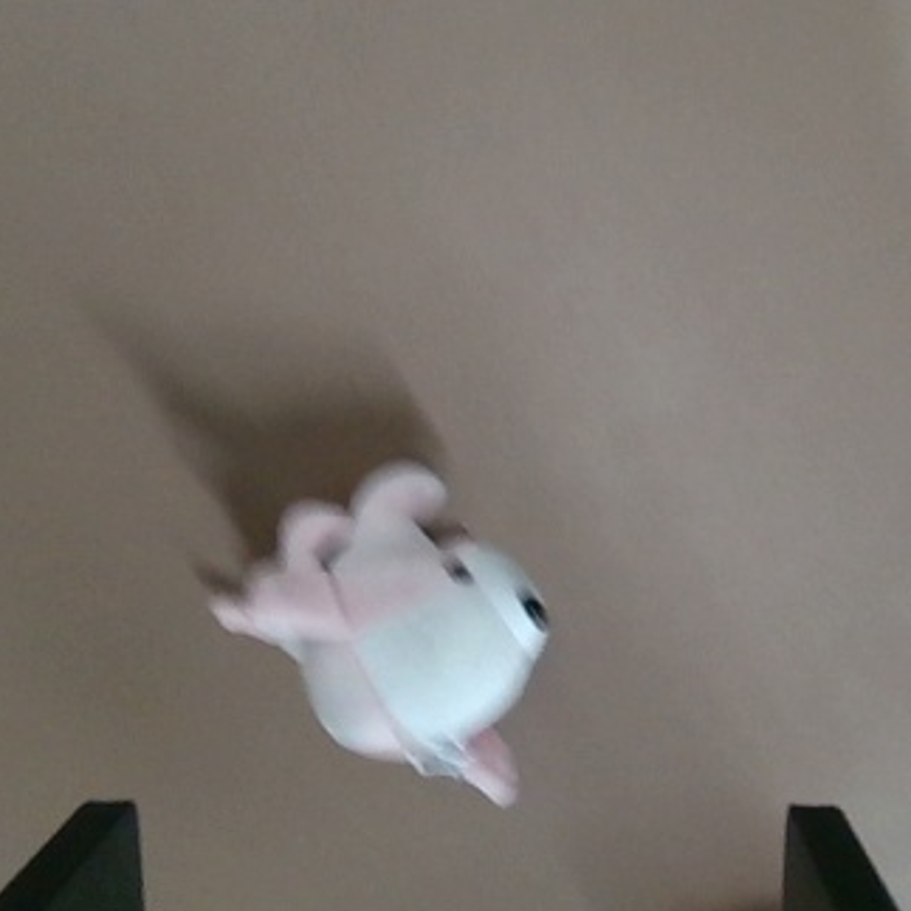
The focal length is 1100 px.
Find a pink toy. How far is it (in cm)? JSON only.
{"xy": [416, 633], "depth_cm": 46.6}
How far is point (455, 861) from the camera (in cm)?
73.1
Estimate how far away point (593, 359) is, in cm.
59.4
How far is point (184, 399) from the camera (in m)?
0.561
